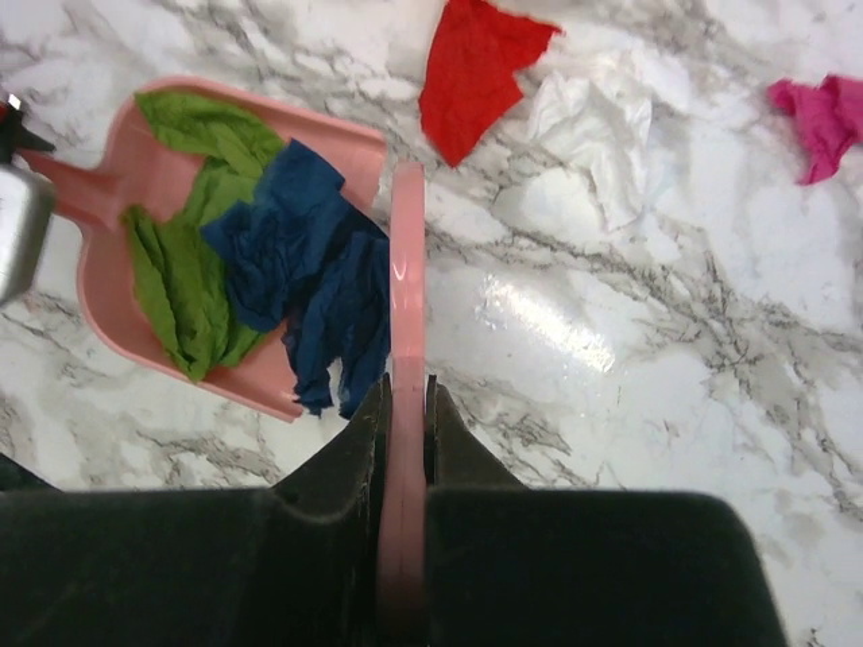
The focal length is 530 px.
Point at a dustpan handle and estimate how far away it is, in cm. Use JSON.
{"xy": [406, 295], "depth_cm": 13.8}
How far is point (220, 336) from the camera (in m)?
0.267
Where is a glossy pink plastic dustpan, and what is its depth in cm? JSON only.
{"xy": [139, 171], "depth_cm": 26.8}
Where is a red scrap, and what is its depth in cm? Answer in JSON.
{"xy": [483, 43], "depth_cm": 31.0}
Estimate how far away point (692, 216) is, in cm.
33.4
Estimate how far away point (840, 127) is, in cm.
32.0
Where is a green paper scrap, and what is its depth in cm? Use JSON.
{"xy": [181, 295], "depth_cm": 27.2}
